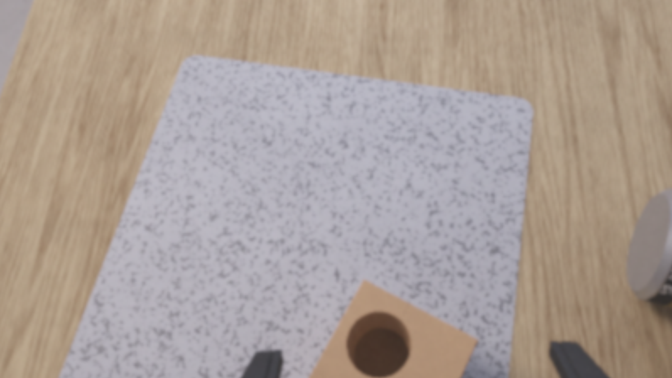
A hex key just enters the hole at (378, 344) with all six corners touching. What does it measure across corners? 1.2 inches
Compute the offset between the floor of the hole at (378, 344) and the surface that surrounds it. 1.9 inches
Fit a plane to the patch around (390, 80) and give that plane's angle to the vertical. 83 degrees
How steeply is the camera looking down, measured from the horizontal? 66 degrees
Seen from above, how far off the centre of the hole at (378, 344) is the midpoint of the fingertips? 0.9 inches
